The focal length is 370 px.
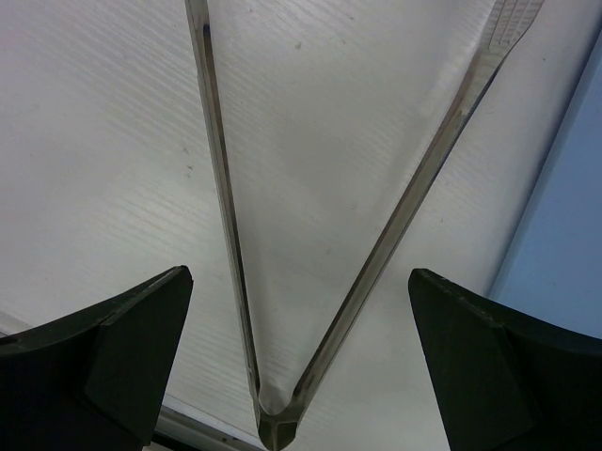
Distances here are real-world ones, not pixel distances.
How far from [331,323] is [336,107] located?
0.361ft

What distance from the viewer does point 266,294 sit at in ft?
0.631

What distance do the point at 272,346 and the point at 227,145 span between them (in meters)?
0.109

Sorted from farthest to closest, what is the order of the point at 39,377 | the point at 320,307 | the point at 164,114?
the point at 320,307, the point at 164,114, the point at 39,377

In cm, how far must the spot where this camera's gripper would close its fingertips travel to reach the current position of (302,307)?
5.1

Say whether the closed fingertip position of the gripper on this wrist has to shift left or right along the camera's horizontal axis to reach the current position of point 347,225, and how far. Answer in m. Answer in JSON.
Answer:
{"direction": "right", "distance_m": 0.024}

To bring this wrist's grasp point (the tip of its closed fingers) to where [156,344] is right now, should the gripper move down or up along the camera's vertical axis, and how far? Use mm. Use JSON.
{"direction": "down", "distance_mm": 18}

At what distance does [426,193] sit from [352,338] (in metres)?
0.087

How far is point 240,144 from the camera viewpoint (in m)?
0.170

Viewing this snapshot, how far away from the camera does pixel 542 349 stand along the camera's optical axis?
6.7cm

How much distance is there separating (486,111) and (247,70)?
11.0 cm

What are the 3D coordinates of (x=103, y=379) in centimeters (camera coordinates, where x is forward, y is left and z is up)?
(8.8, 4.6, -3.7)

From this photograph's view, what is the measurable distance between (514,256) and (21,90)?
0.805 ft

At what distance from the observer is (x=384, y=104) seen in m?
0.166

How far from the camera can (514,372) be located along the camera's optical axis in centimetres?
7.4

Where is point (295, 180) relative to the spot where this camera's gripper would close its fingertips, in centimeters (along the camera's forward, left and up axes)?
(2.7, 0.1, 4.1)

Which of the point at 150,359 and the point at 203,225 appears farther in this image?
the point at 203,225

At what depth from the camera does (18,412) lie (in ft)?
0.206

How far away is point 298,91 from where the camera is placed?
0.164 m

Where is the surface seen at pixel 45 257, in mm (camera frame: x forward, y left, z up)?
(184, 127, -17)

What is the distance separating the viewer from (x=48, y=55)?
15.8 centimetres

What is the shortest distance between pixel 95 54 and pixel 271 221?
10.6 cm

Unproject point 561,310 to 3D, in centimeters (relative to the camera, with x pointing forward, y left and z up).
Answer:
(19.7, -14.2, -4.7)

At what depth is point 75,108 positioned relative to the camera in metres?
0.164

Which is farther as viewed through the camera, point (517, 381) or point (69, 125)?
point (69, 125)

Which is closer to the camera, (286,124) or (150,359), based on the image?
(150,359)

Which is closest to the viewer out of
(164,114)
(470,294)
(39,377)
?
(39,377)
